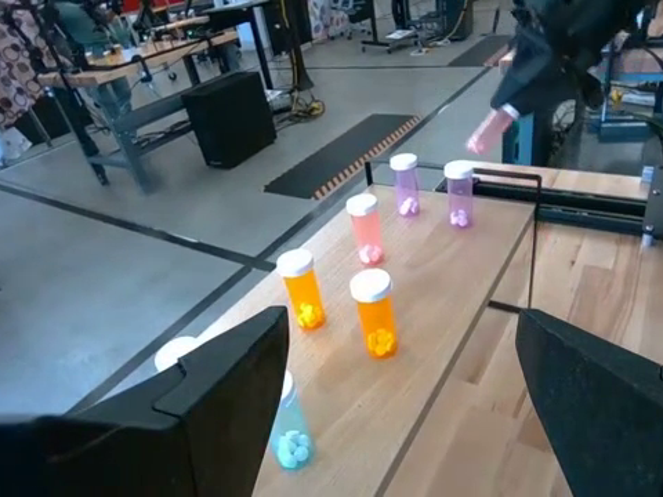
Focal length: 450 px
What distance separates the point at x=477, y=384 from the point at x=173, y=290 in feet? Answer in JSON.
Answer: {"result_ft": 6.6}
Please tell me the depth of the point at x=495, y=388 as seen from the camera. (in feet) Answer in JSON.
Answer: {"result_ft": 1.4}
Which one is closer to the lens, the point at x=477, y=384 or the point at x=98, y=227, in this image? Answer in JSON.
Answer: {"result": "point at x=477, y=384"}
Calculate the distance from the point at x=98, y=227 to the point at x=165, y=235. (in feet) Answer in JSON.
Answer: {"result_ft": 1.9}
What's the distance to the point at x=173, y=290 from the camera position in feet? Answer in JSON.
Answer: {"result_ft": 7.4}
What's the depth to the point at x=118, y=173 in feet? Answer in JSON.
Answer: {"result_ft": 12.5}
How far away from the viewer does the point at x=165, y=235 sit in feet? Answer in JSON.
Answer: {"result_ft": 9.0}
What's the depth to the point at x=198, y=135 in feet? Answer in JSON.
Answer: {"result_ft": 11.4}
